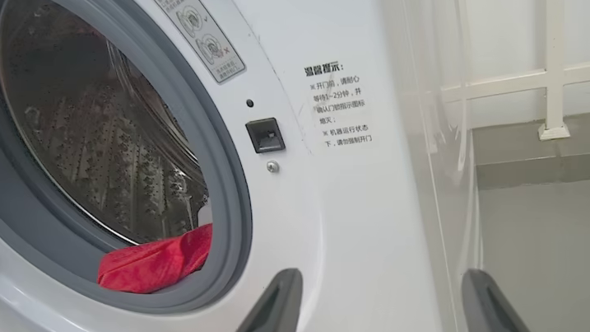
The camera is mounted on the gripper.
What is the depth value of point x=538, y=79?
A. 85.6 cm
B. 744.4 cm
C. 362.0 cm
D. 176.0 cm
A
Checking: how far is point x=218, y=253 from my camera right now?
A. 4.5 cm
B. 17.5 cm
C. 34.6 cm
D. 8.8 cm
C
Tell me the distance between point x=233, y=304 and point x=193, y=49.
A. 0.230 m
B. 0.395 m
A
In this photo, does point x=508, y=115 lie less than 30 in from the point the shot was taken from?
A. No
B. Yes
A
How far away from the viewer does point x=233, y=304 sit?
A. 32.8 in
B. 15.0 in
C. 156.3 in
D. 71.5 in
B
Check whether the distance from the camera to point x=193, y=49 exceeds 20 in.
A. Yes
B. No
B
